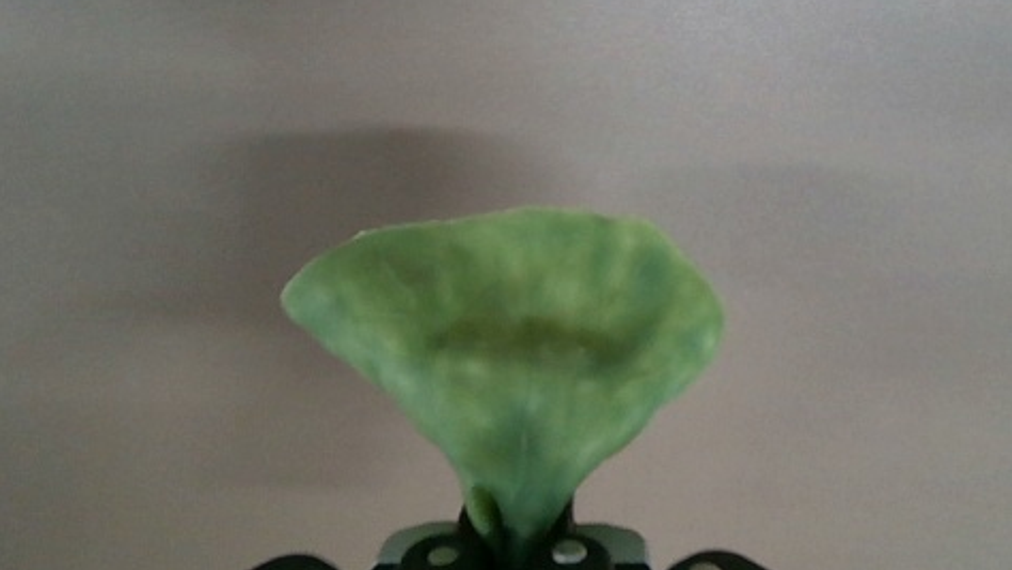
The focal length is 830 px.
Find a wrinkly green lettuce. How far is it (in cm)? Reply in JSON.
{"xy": [530, 334], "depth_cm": 15.1}
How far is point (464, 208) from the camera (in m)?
0.253
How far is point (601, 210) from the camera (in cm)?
25.6
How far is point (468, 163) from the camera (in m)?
0.249
